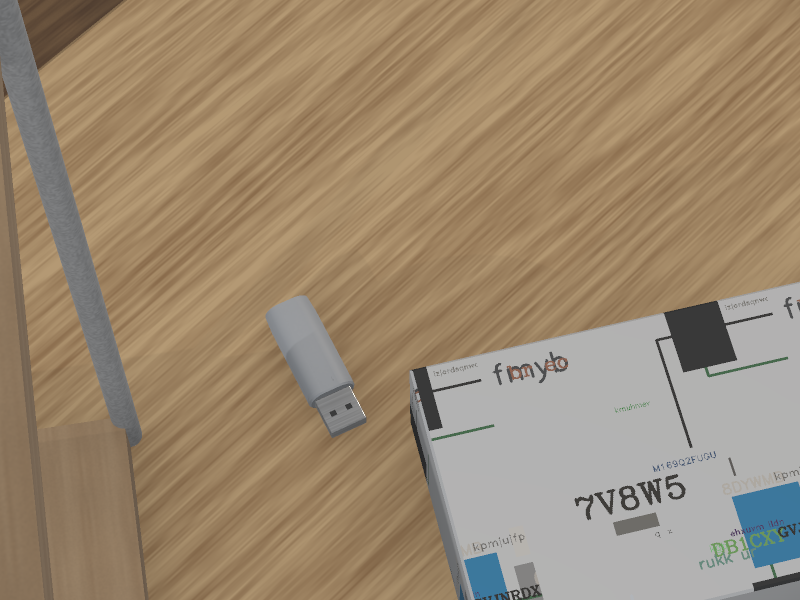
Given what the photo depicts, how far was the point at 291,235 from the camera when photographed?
0.744 meters

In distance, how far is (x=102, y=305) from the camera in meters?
0.628

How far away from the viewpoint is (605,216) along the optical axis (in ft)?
2.448

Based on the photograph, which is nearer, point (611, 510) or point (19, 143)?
point (611, 510)

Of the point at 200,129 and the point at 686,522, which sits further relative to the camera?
the point at 200,129

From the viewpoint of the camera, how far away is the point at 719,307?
687 mm

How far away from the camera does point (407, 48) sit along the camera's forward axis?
2.543 feet

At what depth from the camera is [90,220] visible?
0.748 m

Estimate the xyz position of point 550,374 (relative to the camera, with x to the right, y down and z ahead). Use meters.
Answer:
(0.044, 0.022, 0.678)

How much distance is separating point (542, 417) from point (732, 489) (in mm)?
59

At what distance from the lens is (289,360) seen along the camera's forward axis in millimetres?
716

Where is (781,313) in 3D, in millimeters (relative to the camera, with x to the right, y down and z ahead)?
(114, 4, 686)

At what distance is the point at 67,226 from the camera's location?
58.1cm

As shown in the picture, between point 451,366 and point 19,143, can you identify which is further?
point 19,143

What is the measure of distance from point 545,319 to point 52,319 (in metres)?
0.157

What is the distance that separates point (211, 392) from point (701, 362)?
15.4 cm

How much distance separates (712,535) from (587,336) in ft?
0.233
